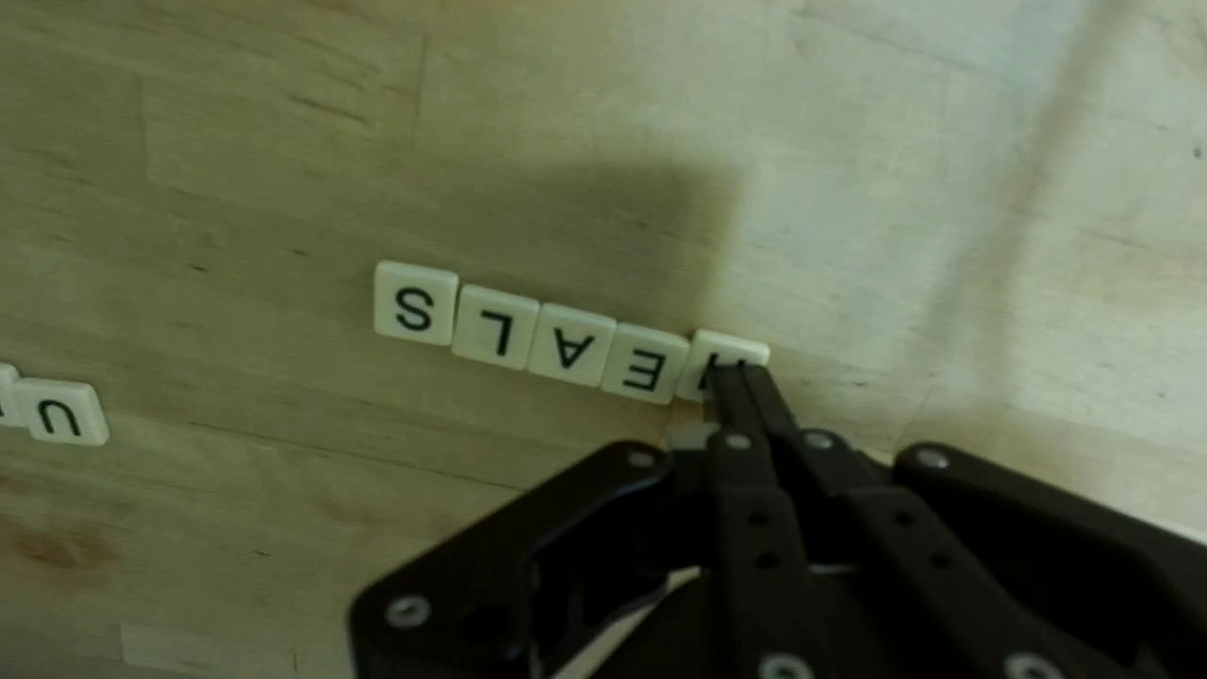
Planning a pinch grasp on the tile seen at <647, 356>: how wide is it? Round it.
The tile seen at <647, 356>: about 0.02 m.

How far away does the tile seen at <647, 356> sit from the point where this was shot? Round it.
I'd say 0.17 m.

